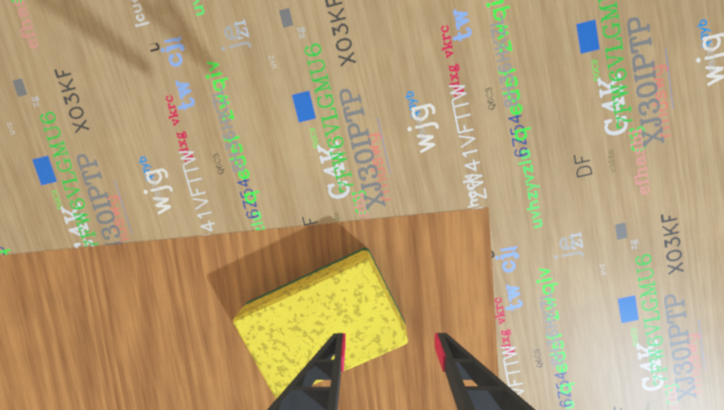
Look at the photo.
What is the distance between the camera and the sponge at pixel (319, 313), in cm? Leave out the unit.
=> 28.6
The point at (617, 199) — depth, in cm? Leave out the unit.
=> 29.8
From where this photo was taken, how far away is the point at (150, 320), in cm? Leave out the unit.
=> 32.4
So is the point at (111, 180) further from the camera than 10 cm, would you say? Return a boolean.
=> true
